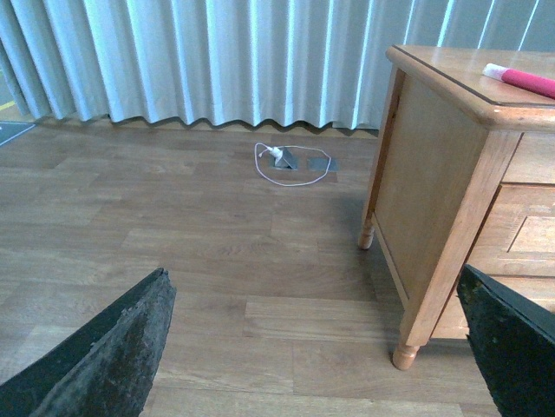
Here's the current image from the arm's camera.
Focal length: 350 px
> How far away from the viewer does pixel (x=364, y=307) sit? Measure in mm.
The depth is 798 mm.
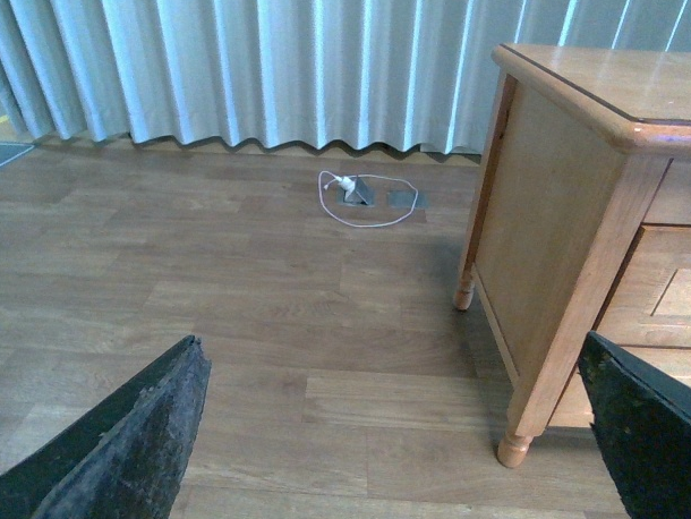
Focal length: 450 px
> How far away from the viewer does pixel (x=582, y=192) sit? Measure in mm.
The depth is 452 mm.
